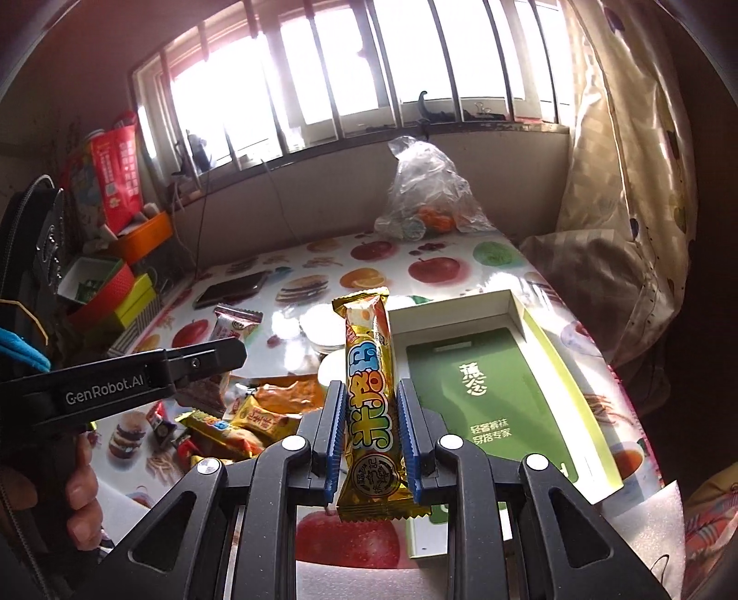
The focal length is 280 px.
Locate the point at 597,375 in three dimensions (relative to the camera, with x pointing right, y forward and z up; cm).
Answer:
(22.5, 20.6, -5.9)

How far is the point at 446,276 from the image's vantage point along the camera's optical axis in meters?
0.410

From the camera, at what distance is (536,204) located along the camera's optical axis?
58.9cm

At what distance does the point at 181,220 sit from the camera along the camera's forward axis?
2.126 feet

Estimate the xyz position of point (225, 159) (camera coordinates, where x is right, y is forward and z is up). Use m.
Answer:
(-0.380, 0.612, 0.415)

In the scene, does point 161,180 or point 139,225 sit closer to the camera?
point 139,225

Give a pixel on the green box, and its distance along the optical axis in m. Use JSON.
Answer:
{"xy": [498, 396], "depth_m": 0.226}

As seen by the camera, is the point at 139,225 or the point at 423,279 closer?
the point at 423,279

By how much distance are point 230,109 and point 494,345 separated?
2.592 ft

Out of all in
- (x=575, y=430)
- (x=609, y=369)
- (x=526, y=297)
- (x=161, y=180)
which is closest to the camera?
(x=575, y=430)

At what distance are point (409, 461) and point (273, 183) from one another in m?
0.691

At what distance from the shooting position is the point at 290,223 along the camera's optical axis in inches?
26.24

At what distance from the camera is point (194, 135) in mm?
565

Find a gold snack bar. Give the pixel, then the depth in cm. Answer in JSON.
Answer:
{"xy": [371, 396], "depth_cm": 11.1}

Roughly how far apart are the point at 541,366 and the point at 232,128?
31.46 inches

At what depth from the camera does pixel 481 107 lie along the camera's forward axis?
1.697 ft

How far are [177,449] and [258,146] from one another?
680 mm

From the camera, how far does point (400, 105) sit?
1.670 ft

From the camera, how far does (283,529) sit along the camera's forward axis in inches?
1.79
